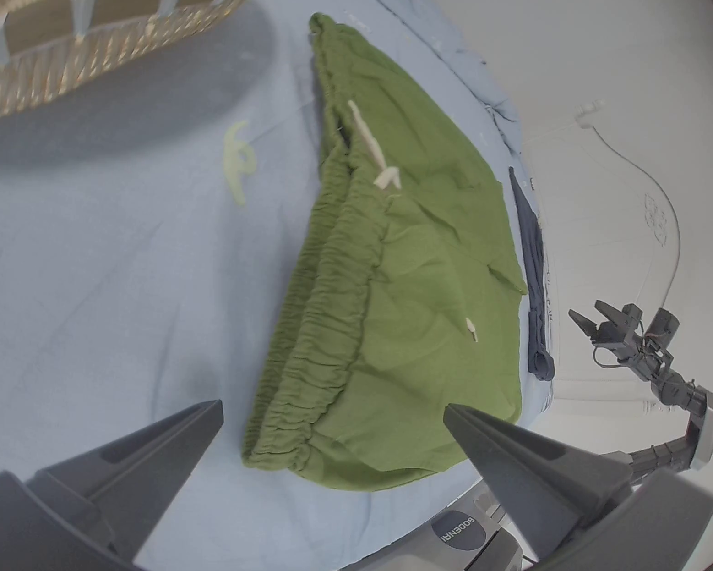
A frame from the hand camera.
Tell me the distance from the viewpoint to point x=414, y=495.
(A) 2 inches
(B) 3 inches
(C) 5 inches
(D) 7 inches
(D)
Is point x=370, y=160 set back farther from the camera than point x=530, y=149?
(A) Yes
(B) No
(B)
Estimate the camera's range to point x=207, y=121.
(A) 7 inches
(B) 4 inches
(B)
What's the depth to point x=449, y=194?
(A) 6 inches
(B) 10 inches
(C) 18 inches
(B)
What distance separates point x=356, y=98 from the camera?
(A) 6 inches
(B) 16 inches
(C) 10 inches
(A)
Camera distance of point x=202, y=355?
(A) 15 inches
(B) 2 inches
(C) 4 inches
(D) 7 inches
(C)
